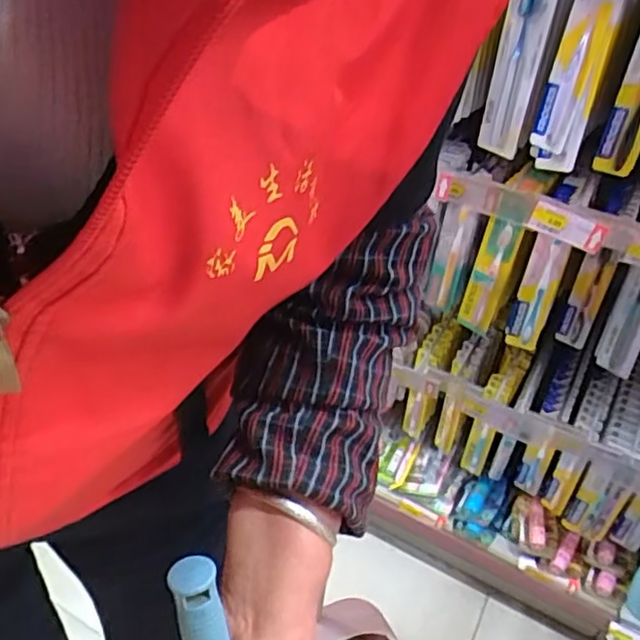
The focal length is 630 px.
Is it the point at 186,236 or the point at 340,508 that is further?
the point at 340,508

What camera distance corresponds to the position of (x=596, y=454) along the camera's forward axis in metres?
0.994

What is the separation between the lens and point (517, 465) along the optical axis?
116.0cm

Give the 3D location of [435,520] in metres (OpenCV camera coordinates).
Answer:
(0.222, 0.385, 1.179)

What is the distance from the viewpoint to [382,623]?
104.6 centimetres

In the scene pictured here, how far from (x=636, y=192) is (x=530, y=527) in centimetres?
61.6

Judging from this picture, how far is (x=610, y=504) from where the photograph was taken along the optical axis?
1.005m

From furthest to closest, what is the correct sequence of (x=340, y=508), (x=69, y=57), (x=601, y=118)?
(x=601, y=118) > (x=340, y=508) > (x=69, y=57)

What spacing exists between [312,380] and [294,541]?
0.092 metres

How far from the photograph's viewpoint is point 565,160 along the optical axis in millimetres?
789

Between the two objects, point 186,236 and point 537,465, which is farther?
point 537,465

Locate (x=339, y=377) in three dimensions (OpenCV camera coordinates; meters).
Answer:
(0.012, 0.034, 0.369)

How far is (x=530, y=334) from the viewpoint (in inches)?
37.13

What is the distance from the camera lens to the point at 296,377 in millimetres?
372

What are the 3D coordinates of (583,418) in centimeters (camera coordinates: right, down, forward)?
(43.9, 16.4, 102.7)

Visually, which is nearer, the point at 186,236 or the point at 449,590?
the point at 186,236

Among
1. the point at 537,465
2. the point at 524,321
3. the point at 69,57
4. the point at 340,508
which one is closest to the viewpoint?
the point at 69,57

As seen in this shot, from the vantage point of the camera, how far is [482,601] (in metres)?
1.186

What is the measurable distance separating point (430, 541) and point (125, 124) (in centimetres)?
119.6

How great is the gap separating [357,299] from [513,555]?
0.952 meters

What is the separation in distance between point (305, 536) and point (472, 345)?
828 millimetres

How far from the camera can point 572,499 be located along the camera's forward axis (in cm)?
108.8

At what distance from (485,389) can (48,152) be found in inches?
38.56
